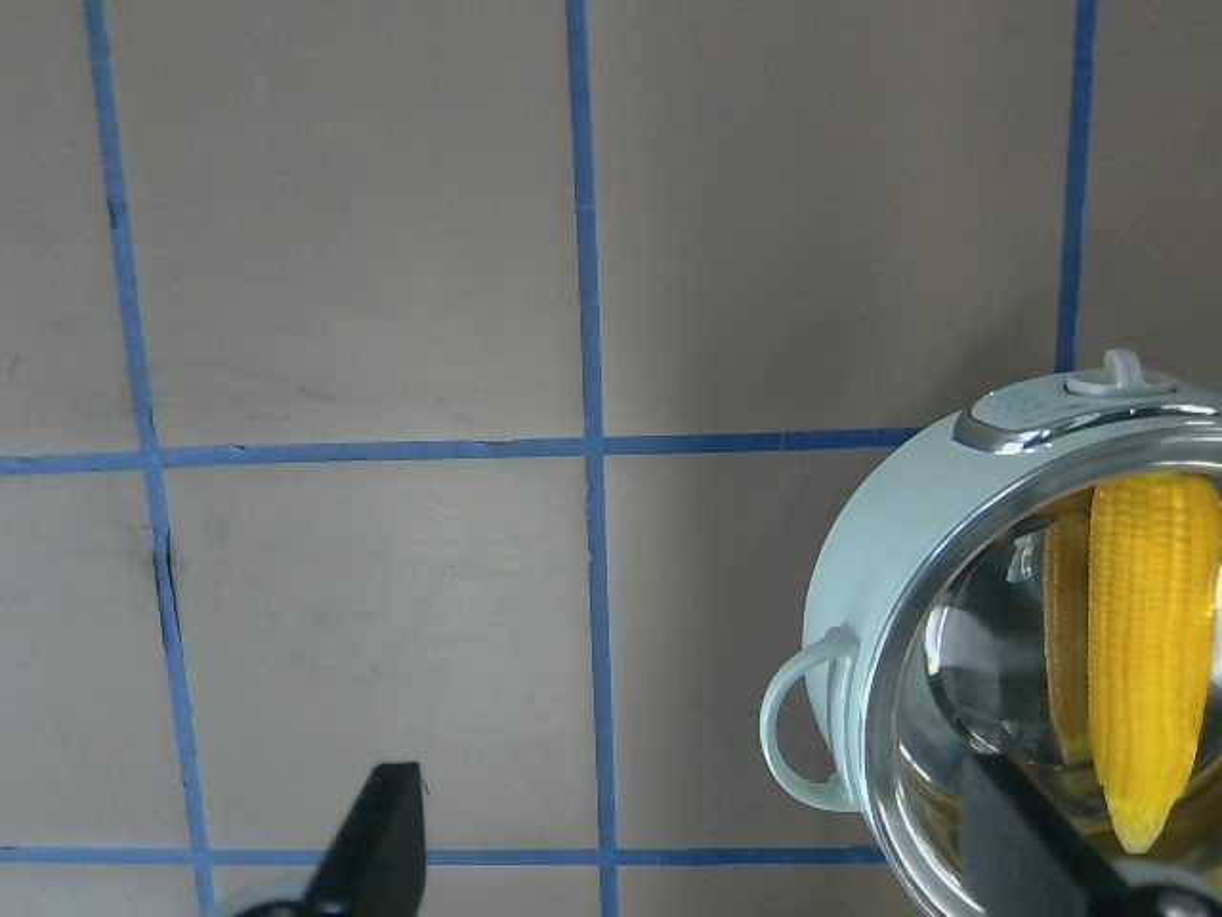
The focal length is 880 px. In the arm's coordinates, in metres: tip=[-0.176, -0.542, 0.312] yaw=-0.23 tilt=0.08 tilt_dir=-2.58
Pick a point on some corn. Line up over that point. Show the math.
Corn: pixel (1156, 520)
Where the gripper would land: (671, 476)
Gap right in the image: about 0.201 m
Gap up in the image: about -0.003 m
Image right, in the arm's axes = (cos(yaw), sin(yaw)) = (cos(-0.23), sin(-0.23)) = (0.974, -0.228)
Image up, in the arm's axes = (-sin(yaw), cos(yaw)) = (0.228, 0.974)
Move = gap right * image right + gap up * image up = 0.201 * (0.974, -0.228) + (-0.003) * (0.228, 0.974) = (0.195, -0.049) m
New position = tip + move = (-0.176, -0.542) + (0.195, -0.049) = (0.019, -0.591) m
Length of the move = sqrt(0.195^2 + (-0.049)^2) = 0.201 m
Lined up before moving (within 0.02 m)? 0.201 >= 0.02, so no
